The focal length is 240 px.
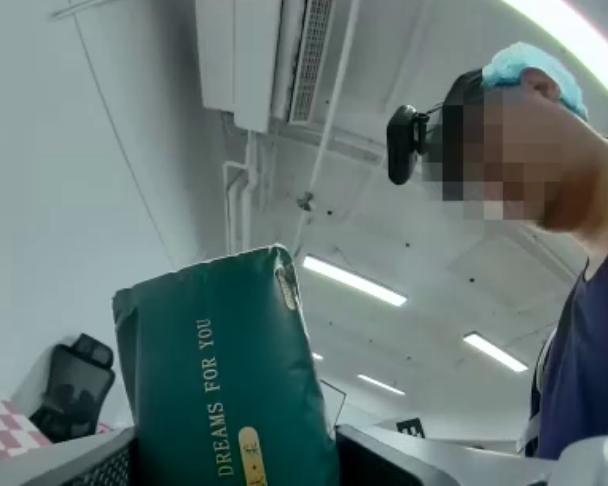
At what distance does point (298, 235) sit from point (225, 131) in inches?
52.20

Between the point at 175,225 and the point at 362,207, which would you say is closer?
the point at 175,225

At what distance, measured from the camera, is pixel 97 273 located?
4.082ft

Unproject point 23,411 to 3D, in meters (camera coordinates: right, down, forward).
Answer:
(-1.701, 0.944, 0.572)

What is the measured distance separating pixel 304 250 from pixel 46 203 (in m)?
3.314

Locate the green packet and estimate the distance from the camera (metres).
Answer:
(226, 427), 0.069 metres

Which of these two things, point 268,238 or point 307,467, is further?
point 268,238

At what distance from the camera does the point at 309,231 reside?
11.520 feet

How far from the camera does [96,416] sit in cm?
90.3

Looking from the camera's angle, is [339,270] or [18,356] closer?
[18,356]

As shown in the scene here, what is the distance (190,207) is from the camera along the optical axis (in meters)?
2.325

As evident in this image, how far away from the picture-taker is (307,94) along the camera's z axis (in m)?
1.632

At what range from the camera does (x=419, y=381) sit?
5.170 metres

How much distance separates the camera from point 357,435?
81 mm

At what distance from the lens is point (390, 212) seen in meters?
2.851

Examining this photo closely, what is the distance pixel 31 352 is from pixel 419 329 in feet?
16.601

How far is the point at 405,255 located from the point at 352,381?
3.625 meters

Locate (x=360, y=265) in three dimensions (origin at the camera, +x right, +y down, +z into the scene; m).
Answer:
(0.832, 0.309, 3.631)
